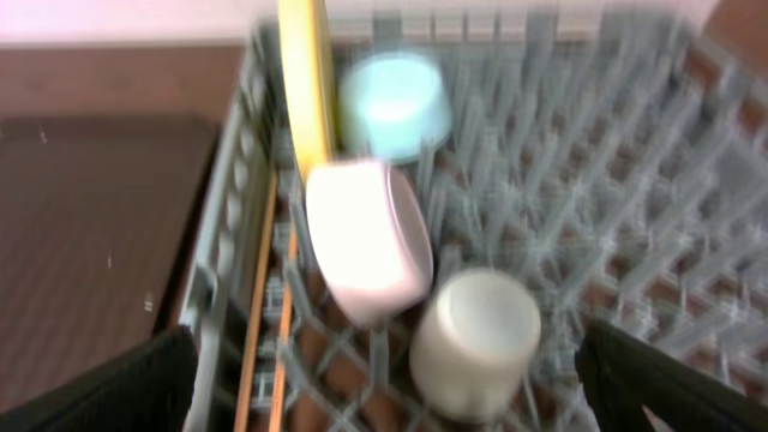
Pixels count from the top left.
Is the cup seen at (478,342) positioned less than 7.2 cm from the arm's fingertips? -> no
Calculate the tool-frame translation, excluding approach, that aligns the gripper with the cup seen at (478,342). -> 5.0 cm to the right and 7.3 cm down
